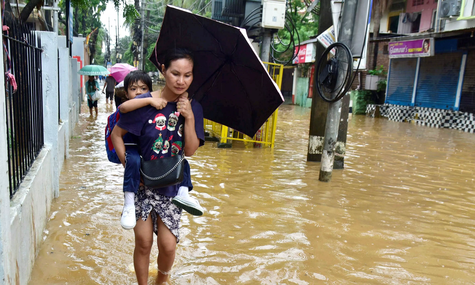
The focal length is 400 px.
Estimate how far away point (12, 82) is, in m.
2.971
